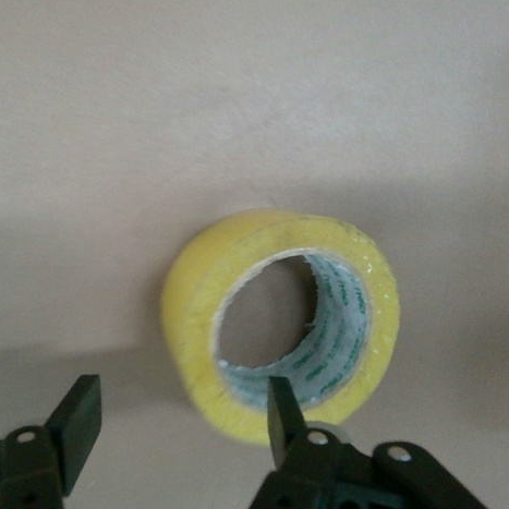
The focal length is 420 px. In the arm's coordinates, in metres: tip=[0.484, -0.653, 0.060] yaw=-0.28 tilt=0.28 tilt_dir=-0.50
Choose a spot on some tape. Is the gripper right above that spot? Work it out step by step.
Tape: at (335, 367)
Where the gripper would land: (157, 352)
Offset right in the image ≈ 0.082 m
Offset up in the image ≈ -0.002 m
Image right, in the arm's axes = (cos(yaw), sin(yaw)) = (cos(-0.28), sin(-0.28)) = (0.961, -0.276)
Image up, in the arm's axes = (-sin(yaw), cos(yaw)) = (0.276, 0.961)
Move = offset right · image right + offset up · image up = 0.082 · (0.961, -0.276) + (-0.002) · (0.276, 0.961) = (0.078, -0.025) m
Target = tip + move = (0.484, -0.653) + (0.078, -0.025) = (0.562, -0.678) m
Length of the move = √(0.078² + (-0.025)²) = 0.082 m
Lined up (within 0.02 m)? 0.082 ≥ 0.02, so no
